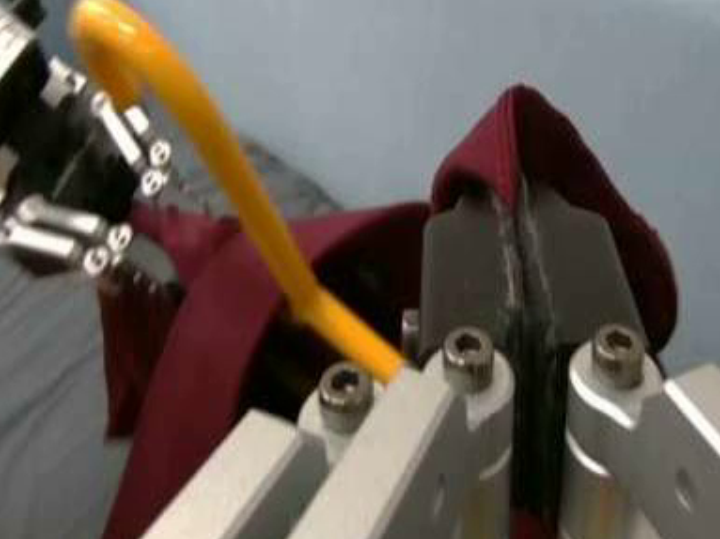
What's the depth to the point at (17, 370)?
82.7 cm
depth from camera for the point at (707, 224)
52.8 cm
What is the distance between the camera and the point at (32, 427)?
76.3 cm
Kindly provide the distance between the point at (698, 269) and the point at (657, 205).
6.0 cm
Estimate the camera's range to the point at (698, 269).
55.2 cm
